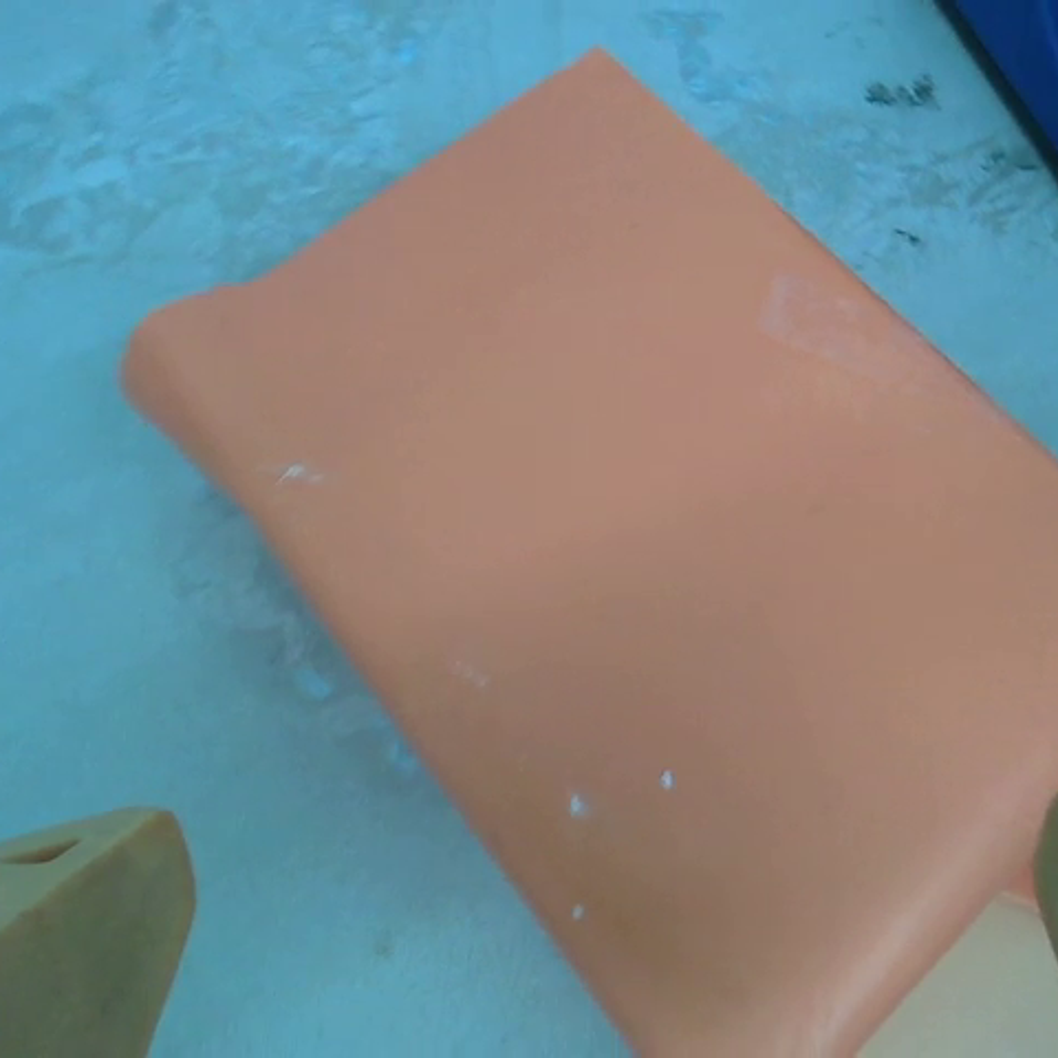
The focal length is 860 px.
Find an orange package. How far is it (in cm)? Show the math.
Location: (754, 638)
Edges: (303, 252), (997, 892)
Span in pixels = √((997 − 303)² + (892 − 252)²) = 944 px
True span ≈ 20.7 cm
Distance from the camera = focal length × true span / span in pixels = 860 × 20.7 / 944 = 18.9 cm
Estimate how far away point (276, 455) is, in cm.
18.6
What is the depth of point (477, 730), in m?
0.165
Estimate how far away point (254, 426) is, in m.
0.189
